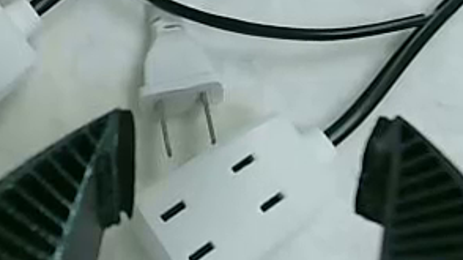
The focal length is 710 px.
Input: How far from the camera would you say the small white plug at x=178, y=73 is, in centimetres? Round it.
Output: 20 centimetres
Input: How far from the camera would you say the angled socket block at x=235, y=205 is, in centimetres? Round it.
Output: 18 centimetres
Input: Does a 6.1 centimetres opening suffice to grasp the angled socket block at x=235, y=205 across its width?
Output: yes
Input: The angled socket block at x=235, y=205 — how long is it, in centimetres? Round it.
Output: 6 centimetres
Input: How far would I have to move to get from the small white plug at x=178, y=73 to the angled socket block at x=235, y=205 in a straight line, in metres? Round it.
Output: 0.04 metres
